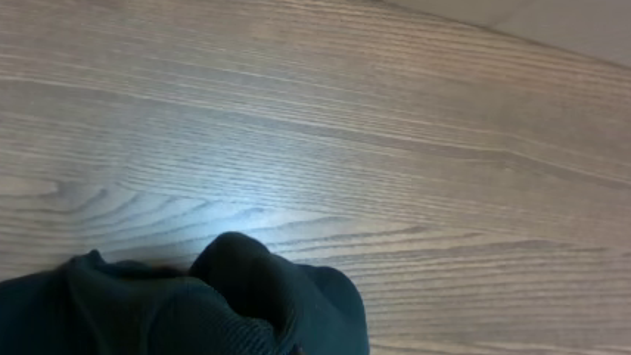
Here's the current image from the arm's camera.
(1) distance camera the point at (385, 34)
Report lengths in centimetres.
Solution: about 56.2 centimetres
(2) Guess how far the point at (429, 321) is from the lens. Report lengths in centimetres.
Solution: about 51.4 centimetres
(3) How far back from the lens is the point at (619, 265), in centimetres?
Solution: about 63.7 centimetres
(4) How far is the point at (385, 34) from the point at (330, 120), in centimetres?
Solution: about 13.0 centimetres
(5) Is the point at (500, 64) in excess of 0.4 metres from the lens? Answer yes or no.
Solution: yes
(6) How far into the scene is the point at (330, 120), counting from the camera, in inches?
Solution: about 20.2 inches
